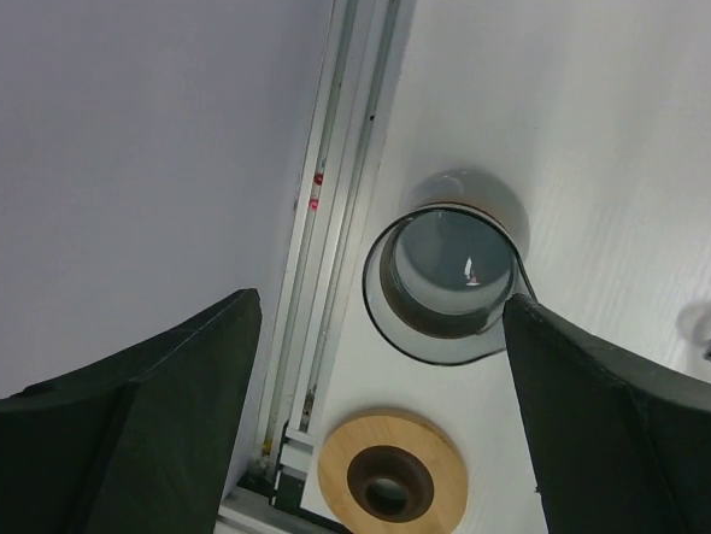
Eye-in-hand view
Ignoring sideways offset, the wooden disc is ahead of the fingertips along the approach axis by 1.6 cm.
